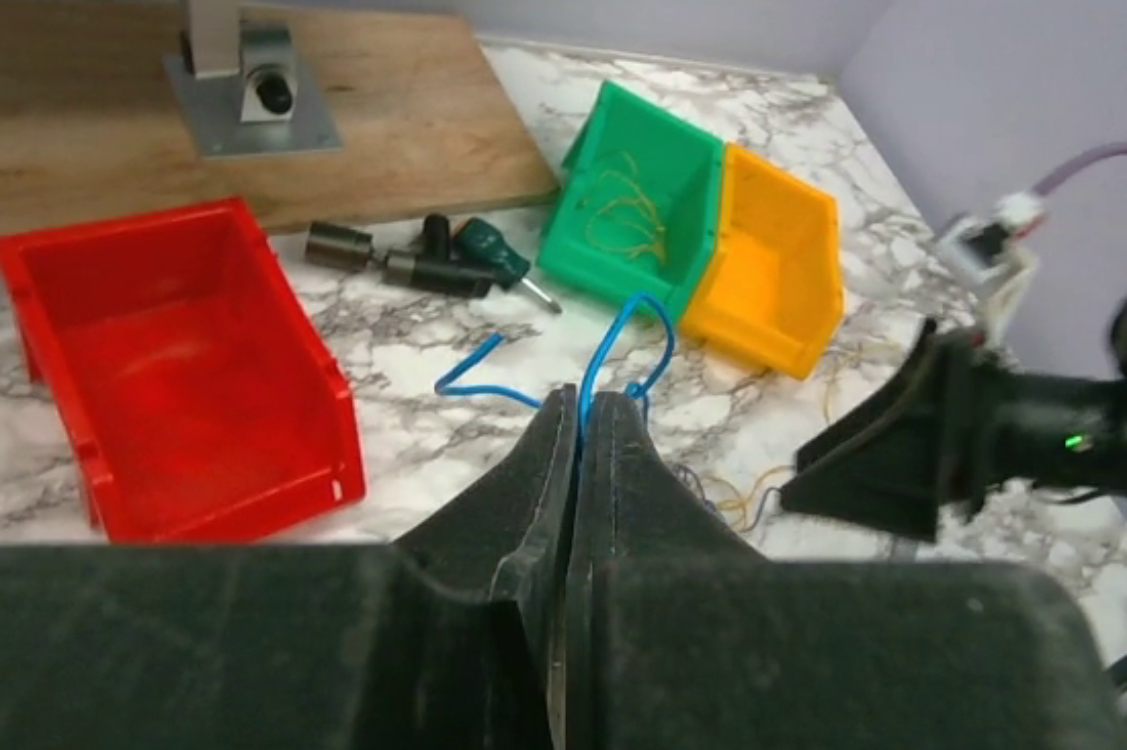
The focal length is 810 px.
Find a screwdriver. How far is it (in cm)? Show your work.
Location: (480, 240)
Endpoints: (461, 227), (561, 308)
Size in the image = √((561 - 461)² + (308 - 227)²) = 129 px
Actual size ≈ 9.6 cm
Depth = focal length × actual size / size in the image = 810 × 9.6 / 129 = 60.3 cm
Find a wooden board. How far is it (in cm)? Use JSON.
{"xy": [78, 136], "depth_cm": 50.5}
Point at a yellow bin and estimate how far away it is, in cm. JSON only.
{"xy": [767, 302], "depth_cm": 72.9}
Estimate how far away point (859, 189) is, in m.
0.922
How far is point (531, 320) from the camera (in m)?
0.599
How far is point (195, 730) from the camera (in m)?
0.028
